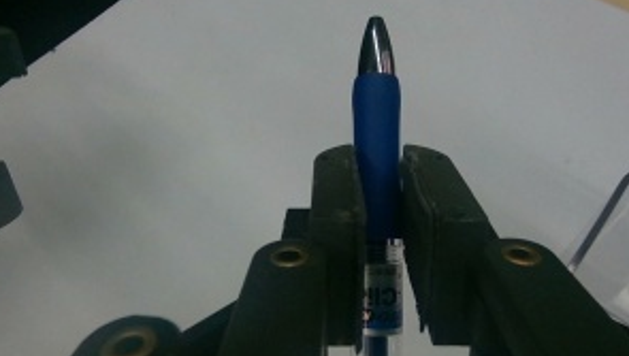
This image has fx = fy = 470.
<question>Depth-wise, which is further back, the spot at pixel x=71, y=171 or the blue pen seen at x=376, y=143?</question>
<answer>the spot at pixel x=71, y=171</answer>
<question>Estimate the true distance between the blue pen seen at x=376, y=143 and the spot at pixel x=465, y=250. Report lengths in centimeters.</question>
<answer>2.8 cm</answer>
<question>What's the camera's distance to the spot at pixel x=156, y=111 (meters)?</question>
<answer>0.296 m</answer>
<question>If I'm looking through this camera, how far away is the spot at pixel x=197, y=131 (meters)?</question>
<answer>0.282 m</answer>
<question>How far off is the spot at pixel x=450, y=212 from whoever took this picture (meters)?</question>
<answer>0.073 m</answer>
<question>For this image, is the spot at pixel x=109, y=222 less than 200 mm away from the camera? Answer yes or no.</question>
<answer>no</answer>
